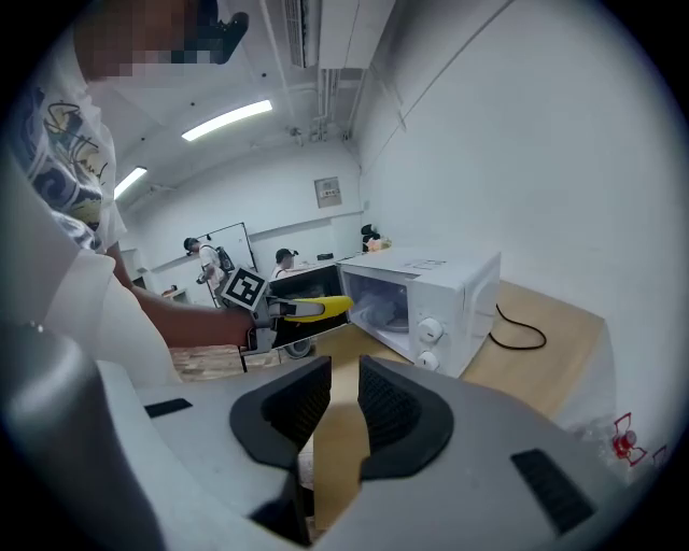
Estimate how far from the lens the spot at (335, 306) is. Measure in m. 0.35
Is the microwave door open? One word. Yes
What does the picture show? A gripper's view of a white microwave with its door open on a table, with a person beside it using a device that holds a yellow object, and other people in the background.
Looking at this photo, is point (243, 259) or the microwave at (431, 297) farther from where the picture was taken? point (243, 259)
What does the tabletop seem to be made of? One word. Wood
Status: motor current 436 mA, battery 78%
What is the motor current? The motor current is 436 mA.
How far is point (415, 213) located from point (243, 259)? Measure in m. 2.83
Find the distance between the spot at (335, 306) and the microwave at (431, 297). Measure in m. 0.20
